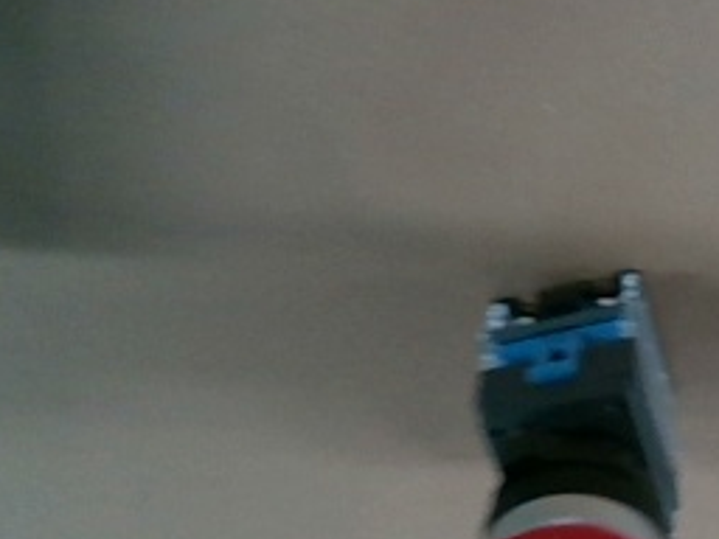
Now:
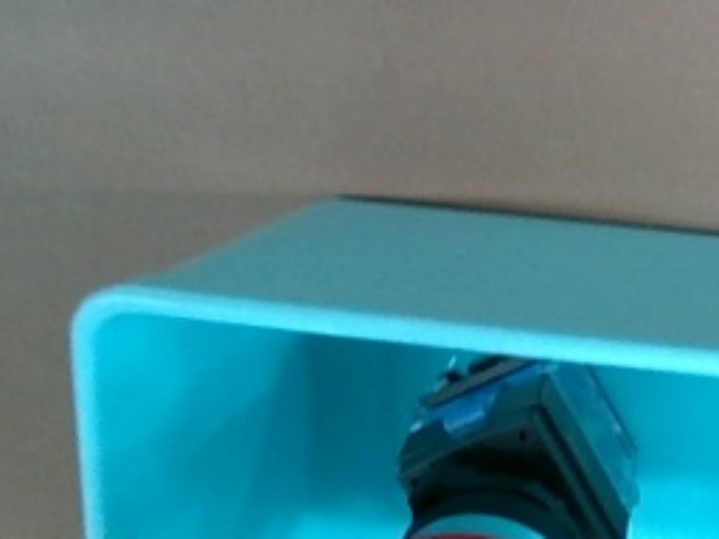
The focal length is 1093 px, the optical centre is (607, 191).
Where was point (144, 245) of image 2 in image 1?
out of view
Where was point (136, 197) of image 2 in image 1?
out of view
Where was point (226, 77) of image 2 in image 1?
out of view
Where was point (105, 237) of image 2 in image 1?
out of view
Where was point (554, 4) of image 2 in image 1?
out of view
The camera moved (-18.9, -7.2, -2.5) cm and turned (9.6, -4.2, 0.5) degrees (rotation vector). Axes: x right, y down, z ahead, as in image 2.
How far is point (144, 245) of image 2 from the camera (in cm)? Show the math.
In image 1: out of view, so can't triangulate
Depth by eye ≈ 22.0 cm
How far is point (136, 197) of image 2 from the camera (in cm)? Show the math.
In image 1: out of view, so can't triangulate
Depth by eye ≈ 21.7 cm
